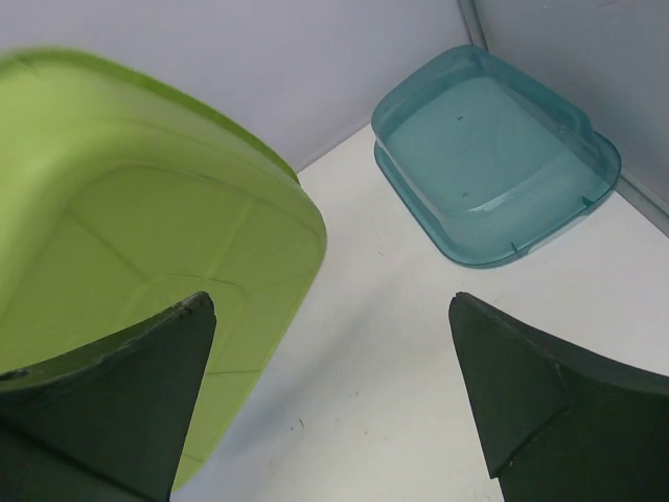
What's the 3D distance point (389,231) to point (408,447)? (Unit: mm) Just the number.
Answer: 305
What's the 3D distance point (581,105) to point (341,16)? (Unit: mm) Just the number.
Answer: 387
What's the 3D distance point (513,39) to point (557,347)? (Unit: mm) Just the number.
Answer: 672
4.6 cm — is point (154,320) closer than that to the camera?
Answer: no
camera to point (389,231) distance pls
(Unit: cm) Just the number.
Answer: 63.0
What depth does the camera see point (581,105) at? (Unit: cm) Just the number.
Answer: 53.8
